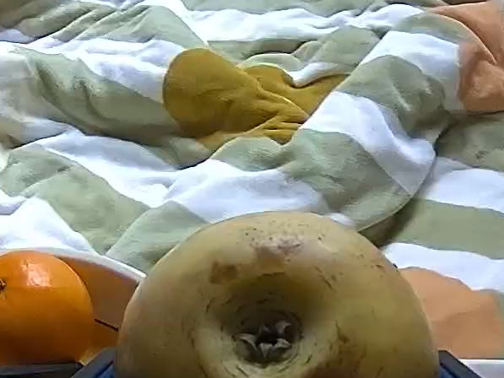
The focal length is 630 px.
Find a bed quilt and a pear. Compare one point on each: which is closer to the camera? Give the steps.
Bed quilt: pixel (349, 114), depth ≈ 57.1 cm
Pear: pixel (277, 371), depth ≈ 10.2 cm
Compare the depths: 10.2 < 57.1
Answer: pear
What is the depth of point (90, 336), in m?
0.245
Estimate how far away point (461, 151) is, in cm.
63.4
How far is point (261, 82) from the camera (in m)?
0.655
